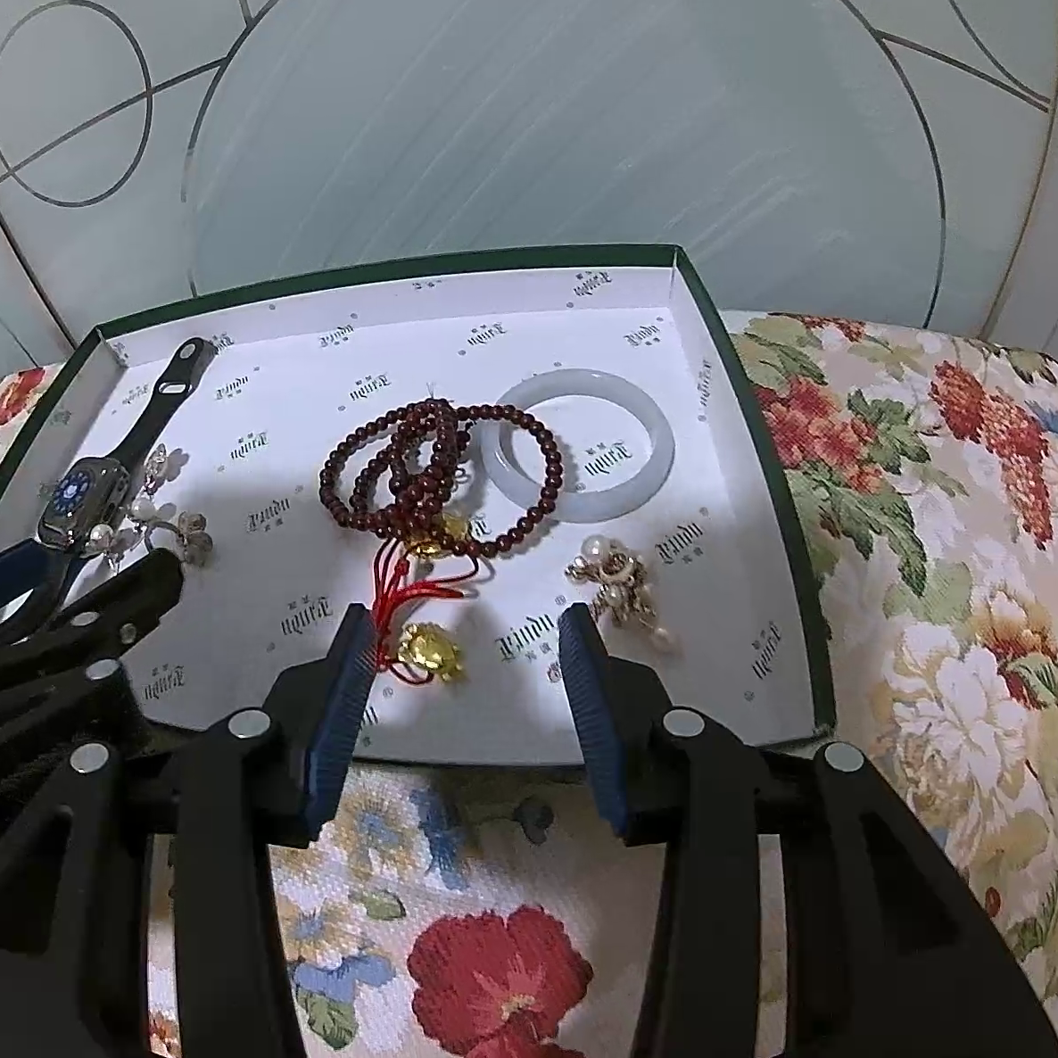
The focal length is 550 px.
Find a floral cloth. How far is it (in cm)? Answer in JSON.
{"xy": [471, 920], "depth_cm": 11.1}
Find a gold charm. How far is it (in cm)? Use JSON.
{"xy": [426, 646], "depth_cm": 15.7}
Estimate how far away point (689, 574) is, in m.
0.164
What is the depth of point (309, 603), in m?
0.176
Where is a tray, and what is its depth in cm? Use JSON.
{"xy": [318, 356], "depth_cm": 25.9}
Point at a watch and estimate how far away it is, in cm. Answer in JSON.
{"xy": [95, 492], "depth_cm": 20.3}
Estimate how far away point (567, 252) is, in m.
0.232
